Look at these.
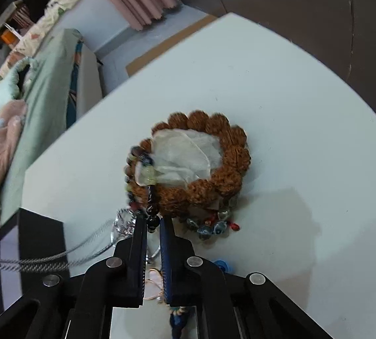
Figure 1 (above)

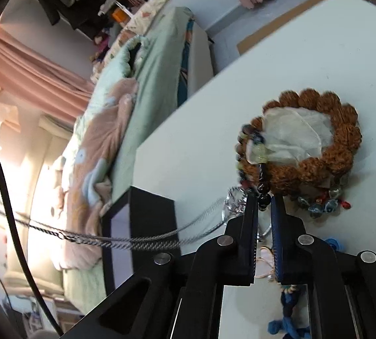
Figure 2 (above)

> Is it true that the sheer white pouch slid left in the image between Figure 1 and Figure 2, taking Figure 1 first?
No
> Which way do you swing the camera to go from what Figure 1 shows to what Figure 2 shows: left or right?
Left
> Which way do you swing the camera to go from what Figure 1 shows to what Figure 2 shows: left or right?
Left
